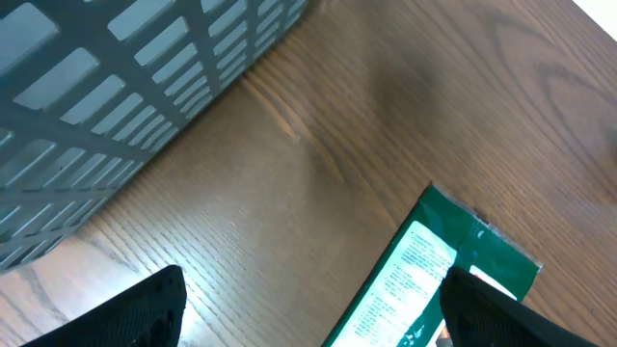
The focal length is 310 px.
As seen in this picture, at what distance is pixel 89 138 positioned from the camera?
14.0 centimetres

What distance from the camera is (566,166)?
0.34 m

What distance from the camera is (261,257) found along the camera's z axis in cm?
28.5

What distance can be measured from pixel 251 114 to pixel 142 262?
0.16m

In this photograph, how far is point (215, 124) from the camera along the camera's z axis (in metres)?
0.29

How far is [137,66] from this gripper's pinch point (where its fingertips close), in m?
0.11

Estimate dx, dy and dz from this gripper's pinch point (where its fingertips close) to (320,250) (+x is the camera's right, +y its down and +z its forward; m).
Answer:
(0.009, 0.038, 0.198)

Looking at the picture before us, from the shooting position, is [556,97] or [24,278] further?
[556,97]

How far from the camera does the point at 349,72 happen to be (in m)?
0.32

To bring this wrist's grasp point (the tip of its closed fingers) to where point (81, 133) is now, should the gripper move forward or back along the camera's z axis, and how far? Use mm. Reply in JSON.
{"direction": "forward", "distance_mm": 37}

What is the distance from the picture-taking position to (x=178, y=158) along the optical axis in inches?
11.20

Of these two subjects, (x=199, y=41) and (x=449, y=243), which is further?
(x=449, y=243)

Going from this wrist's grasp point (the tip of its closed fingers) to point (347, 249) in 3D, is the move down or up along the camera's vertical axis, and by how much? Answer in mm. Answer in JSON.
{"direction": "down", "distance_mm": 38}

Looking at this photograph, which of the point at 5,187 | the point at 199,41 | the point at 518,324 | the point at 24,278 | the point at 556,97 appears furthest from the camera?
the point at 556,97

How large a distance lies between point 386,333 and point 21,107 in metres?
0.29

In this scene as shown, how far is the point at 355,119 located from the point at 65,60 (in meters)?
0.25

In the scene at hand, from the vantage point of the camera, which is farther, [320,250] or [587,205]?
[587,205]

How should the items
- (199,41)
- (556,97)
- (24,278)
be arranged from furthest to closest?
(556,97) → (24,278) → (199,41)

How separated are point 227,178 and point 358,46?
18.8 cm

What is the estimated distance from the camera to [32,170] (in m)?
0.12

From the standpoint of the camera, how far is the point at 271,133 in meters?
0.30

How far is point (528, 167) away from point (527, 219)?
0.06 m

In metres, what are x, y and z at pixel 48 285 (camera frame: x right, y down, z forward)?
(-0.221, 0.094, 0.260)

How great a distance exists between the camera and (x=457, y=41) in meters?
0.34

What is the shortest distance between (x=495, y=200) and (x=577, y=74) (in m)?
0.19

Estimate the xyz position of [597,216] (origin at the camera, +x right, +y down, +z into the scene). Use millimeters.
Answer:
(313, 47, 340)

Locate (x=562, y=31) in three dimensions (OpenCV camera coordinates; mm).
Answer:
(293, -166, 362)
